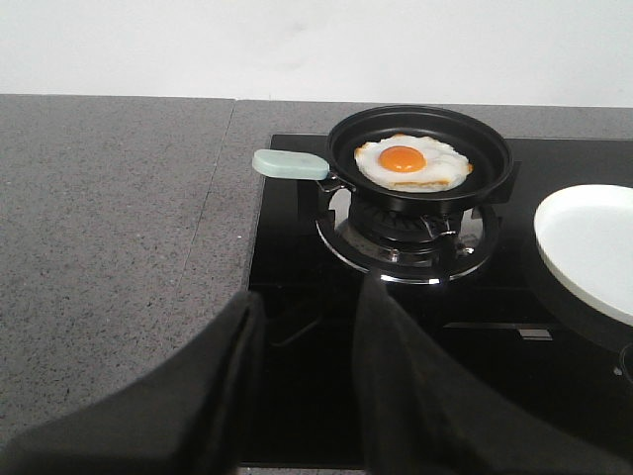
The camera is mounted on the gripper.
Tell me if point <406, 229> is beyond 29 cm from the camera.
yes
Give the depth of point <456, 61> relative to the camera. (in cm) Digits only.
65
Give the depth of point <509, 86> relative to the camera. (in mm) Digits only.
674
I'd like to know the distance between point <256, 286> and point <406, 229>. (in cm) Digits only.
14
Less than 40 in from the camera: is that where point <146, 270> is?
yes
